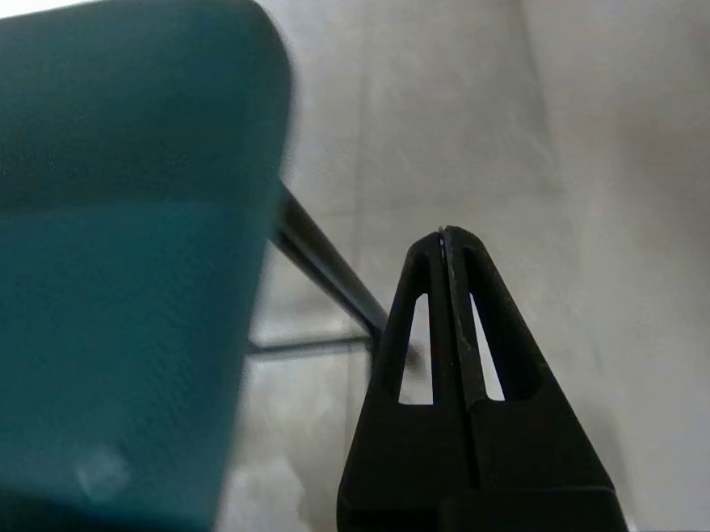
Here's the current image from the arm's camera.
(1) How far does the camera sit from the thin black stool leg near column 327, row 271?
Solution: 494mm
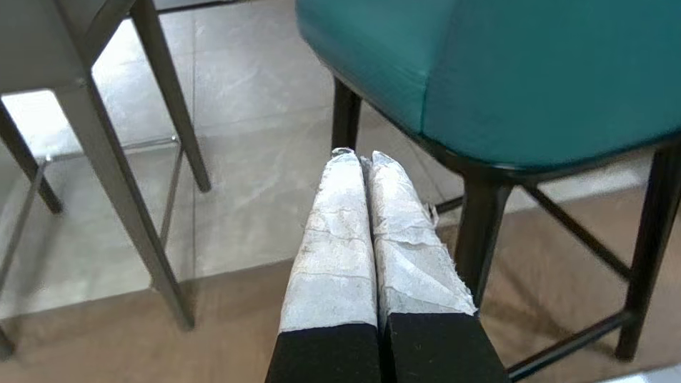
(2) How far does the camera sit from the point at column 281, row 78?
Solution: 1649mm
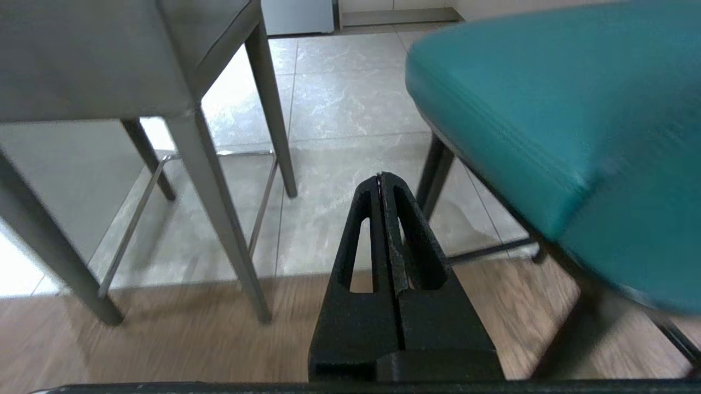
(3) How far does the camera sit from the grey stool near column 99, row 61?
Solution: 379mm
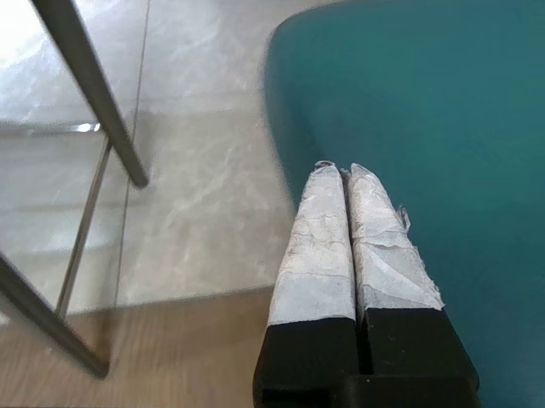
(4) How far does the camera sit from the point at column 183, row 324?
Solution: 772mm
